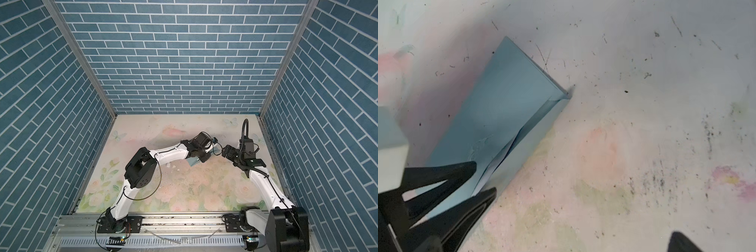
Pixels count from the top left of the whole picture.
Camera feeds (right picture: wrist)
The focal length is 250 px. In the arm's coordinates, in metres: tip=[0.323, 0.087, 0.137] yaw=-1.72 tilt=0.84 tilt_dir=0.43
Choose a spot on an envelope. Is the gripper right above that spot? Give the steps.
Envelope: at (508, 101)
Where the gripper would land: (631, 201)
Offset right in the image ~ -0.122 m
Offset up in the image ~ 0.088 m
Image right, in the arm's axes = (cos(yaw), sin(yaw)) = (cos(-1.72), sin(-1.72)) = (-0.149, -0.989)
Image up, in the arm's axes = (-sin(yaw), cos(yaw)) = (0.989, -0.149)
Move = offset right * image right + offset up * image up = -0.122 * (-0.149, -0.989) + 0.088 * (0.989, -0.149) = (0.105, 0.108) m
New position = tip + move = (0.323, 0.087) + (0.105, 0.108) = (0.428, 0.195) m
Distance to move = sqrt(0.105**2 + 0.108**2) = 0.151 m
Lined up (within 0.02 m)? 0.151 >= 0.02, so no
